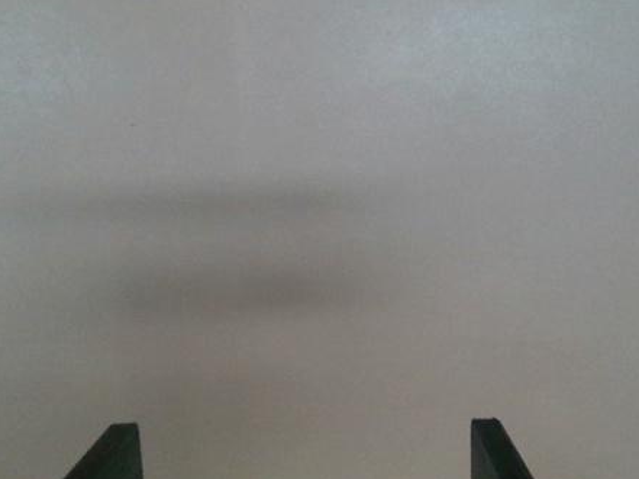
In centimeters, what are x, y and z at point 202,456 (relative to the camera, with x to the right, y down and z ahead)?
(-13.8, 25.6, 67.7)

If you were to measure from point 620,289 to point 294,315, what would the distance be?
0.352m

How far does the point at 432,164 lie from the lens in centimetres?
57.1

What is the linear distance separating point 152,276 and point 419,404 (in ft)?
1.084

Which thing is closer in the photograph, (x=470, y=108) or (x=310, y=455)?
(x=470, y=108)

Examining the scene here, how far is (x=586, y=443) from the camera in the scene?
2.062ft

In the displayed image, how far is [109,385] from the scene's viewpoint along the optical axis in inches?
26.20

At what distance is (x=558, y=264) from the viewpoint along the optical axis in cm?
58.3

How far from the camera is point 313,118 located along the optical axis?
57.1 cm

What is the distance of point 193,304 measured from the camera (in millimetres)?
632

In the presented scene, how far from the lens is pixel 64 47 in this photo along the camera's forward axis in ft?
1.893

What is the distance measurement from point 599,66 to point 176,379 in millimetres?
564

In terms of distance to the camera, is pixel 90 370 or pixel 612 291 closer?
pixel 612 291

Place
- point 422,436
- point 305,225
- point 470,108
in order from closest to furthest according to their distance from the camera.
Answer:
point 470,108, point 305,225, point 422,436

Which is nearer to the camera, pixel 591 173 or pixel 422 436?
pixel 591 173

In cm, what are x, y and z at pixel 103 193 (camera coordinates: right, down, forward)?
(-23.1, -4.9, 61.1)

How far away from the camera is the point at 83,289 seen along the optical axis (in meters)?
0.640

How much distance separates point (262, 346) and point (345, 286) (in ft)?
0.383

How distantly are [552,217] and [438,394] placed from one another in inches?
9.16

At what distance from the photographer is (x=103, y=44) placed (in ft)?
1.880

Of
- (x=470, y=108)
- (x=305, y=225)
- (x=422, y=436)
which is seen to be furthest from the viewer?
(x=422, y=436)

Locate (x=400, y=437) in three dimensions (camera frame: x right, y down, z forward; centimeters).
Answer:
(9.4, 22.7, 64.8)

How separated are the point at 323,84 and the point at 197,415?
402 millimetres
